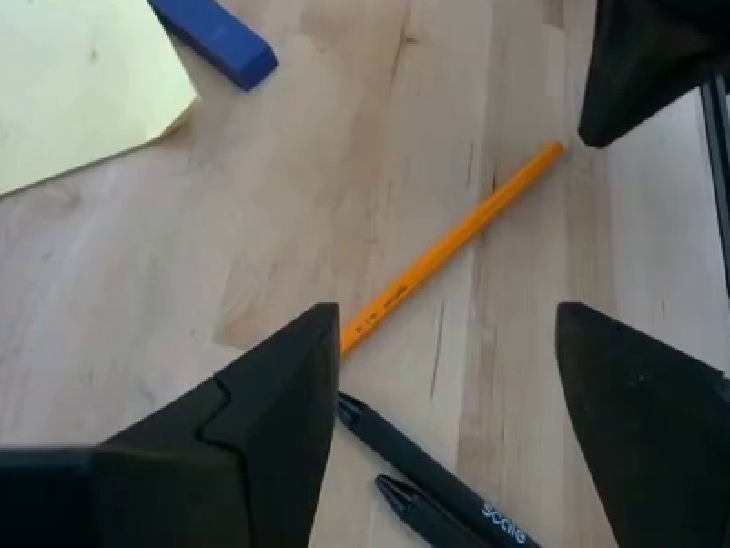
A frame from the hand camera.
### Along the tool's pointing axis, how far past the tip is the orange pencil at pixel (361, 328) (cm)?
8.5cm

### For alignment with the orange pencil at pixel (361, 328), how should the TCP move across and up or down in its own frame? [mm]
Left 23mm and down 49mm

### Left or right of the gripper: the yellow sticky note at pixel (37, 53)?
Left

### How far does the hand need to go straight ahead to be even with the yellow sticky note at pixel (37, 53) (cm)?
10.7cm

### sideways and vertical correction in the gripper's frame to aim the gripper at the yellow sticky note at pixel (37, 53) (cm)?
Left 13.1cm and up 4.3cm

